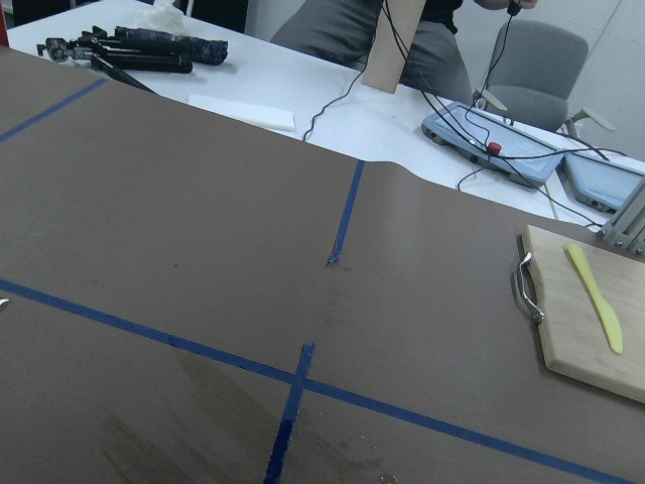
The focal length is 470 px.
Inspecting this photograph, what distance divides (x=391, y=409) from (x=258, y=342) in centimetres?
12.5

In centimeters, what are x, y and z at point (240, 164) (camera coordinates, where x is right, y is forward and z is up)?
(-10.8, 61.0, 10.4)

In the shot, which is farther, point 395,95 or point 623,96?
point 623,96

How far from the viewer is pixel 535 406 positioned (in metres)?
0.42

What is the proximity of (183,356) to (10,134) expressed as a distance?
1.229 ft

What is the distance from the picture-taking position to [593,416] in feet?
1.40

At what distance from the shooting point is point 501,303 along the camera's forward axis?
0.52m

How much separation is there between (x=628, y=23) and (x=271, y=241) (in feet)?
7.87

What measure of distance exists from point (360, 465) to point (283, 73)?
1.01 metres

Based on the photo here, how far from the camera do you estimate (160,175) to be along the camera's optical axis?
1.814 ft

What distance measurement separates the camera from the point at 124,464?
1.000 feet

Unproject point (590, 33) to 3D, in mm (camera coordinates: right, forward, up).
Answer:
(1249, 2180, 986)

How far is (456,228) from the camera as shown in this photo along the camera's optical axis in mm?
617

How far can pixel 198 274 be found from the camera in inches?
17.59

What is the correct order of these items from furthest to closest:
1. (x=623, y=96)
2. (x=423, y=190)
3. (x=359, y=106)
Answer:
(x=623, y=96) → (x=359, y=106) → (x=423, y=190)

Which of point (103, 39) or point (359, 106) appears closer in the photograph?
point (103, 39)

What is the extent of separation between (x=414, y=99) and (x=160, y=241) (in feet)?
3.08

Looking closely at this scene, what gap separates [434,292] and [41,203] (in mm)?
417

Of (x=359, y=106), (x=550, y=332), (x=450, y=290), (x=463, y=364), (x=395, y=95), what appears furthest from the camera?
(x=395, y=95)

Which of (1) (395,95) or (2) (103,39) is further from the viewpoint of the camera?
(1) (395,95)

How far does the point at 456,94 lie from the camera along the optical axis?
4.412 ft

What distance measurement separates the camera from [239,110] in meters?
0.95

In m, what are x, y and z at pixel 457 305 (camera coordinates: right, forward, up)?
(0.143, 0.501, -0.065)
